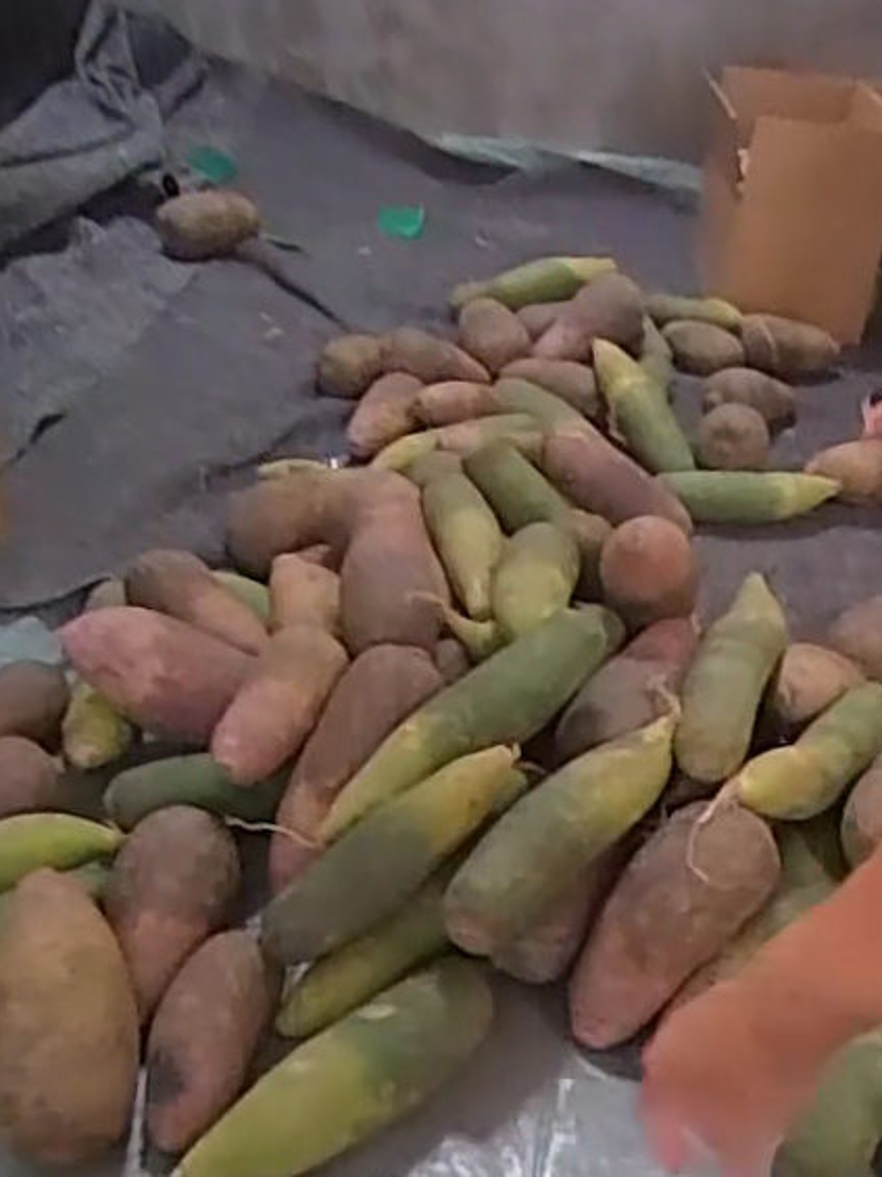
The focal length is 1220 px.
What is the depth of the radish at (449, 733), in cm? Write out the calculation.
Opposite edges: (318, 833), (619, 620)
Physical span ≈ 23.5 cm
Span in pixels = √((619 − 318)² + (833 − 620)²) = 369 px
Distance from the camera = focal length × physical span ÷ span in pixels = 1220 × 23.5 ÷ 369 = 77.7 cm
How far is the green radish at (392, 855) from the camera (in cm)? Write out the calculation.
Opposite edges: (268, 955), (516, 749)
Physical span ≈ 19.1 cm
Span in pixels = √((516 − 268)² + (955 − 749)²) = 322 px
Distance from the camera = focal length × physical span ÷ span in pixels = 1220 × 19.1 ÷ 322 = 72.4 cm
